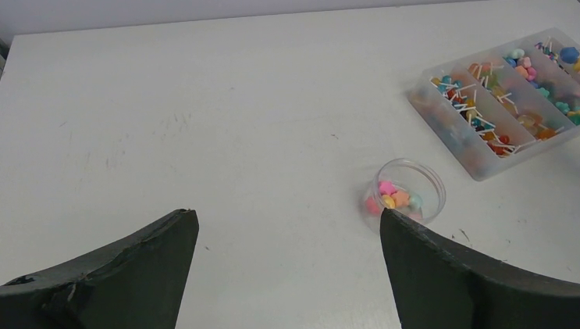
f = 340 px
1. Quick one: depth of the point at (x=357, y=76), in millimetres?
566 millimetres
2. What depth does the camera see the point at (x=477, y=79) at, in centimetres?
52.5 centimetres
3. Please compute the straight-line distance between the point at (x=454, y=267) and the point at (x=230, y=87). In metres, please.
0.501 metres
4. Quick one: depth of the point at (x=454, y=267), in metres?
0.081 metres
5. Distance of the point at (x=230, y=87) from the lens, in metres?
0.541 metres
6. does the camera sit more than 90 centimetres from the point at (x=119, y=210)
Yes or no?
no
